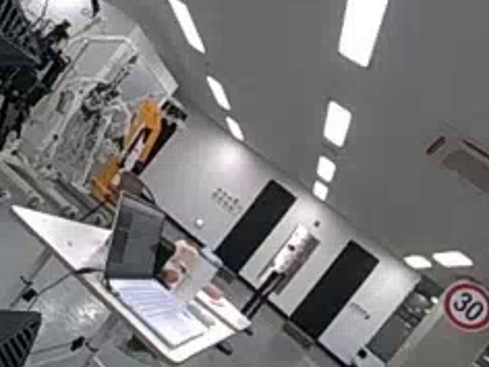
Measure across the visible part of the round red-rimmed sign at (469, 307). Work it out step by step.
Physical span ≈ 44.2 cm
Endpoints: (469, 283), (469, 330)
Apparent span = 330 - 283 = 47 px
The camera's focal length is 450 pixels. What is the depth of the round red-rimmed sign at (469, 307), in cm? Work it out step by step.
Depth = focal length · physical span / apparent span = 450 · 44.2 / 47 = 423.2 cm
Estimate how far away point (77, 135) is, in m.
5.141
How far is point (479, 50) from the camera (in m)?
2.704
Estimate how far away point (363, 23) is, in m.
3.100
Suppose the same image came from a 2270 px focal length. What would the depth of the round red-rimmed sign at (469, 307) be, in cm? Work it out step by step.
Depth = focal length · physical span / apparent span = 2270 · 44.2 / 47 = 2134.8 cm
